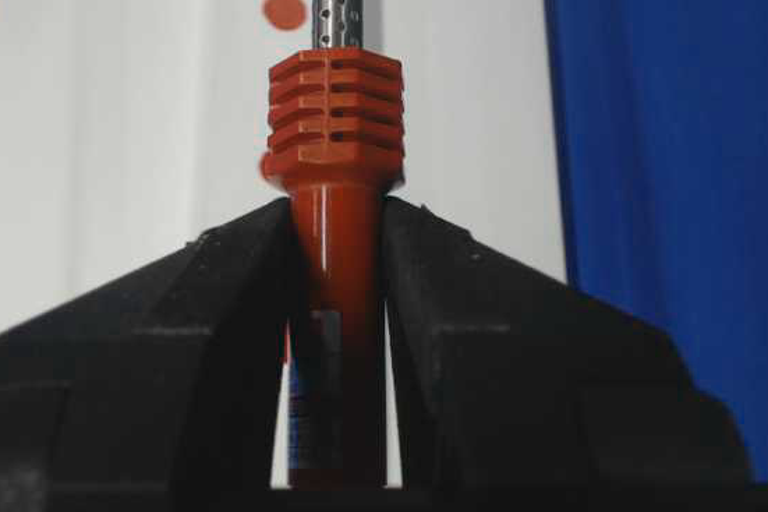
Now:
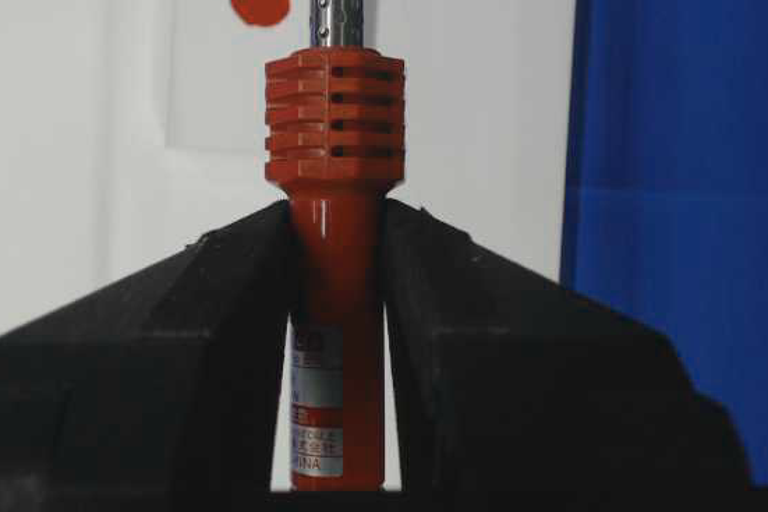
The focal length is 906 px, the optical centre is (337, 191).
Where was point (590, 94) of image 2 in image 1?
hidden
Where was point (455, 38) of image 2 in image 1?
hidden
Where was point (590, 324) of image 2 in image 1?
on the gripper
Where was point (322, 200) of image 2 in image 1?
moved
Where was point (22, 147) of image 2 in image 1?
hidden
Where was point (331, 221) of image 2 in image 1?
moved
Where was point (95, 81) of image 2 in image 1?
hidden
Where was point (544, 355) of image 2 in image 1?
on the gripper
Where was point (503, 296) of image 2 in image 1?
on the gripper
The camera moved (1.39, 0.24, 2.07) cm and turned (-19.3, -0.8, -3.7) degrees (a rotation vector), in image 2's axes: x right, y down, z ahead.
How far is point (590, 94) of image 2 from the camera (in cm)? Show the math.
Match in image 1: hidden, so can't triangulate
Depth by eye ≈ 33.2 cm
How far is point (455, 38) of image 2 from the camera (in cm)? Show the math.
Match in image 1: hidden, so can't triangulate
Depth by eye ≈ 32.0 cm
